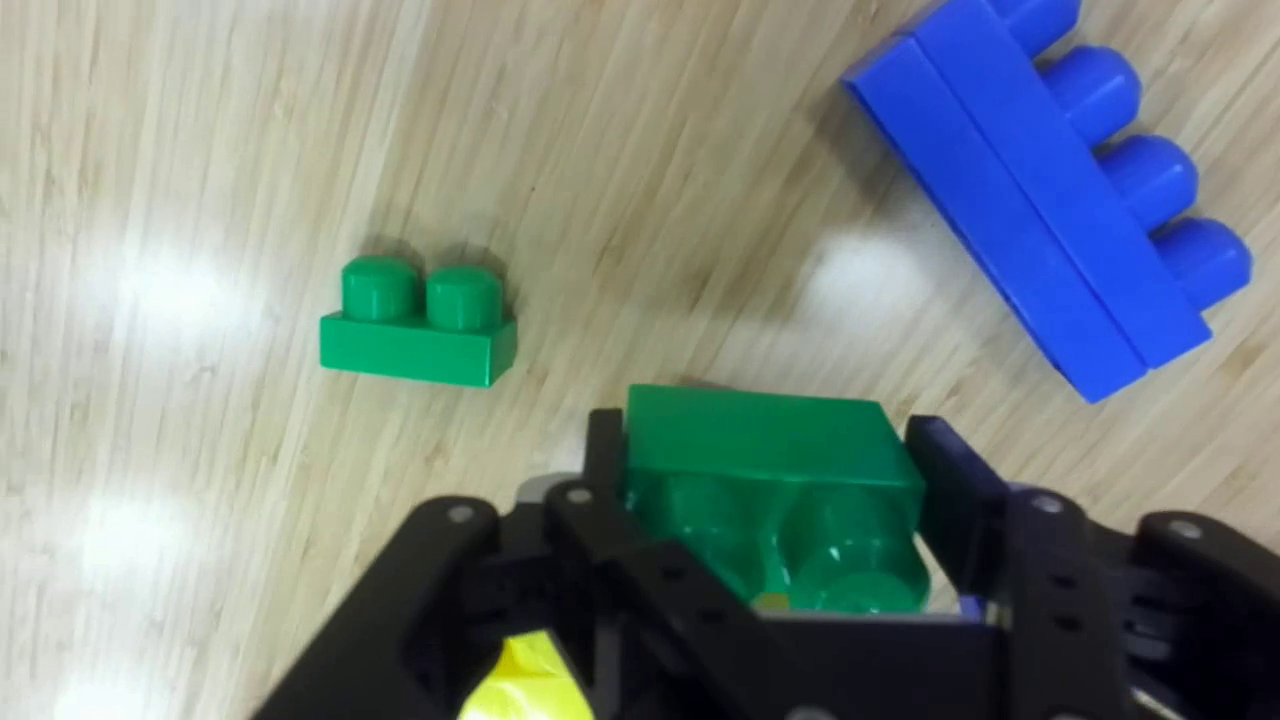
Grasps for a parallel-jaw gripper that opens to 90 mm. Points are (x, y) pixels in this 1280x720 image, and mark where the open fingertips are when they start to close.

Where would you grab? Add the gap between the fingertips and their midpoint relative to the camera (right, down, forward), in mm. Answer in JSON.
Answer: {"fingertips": [[315, 310], [550, 319]], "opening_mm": 89, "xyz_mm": [-77, -18, 270]}

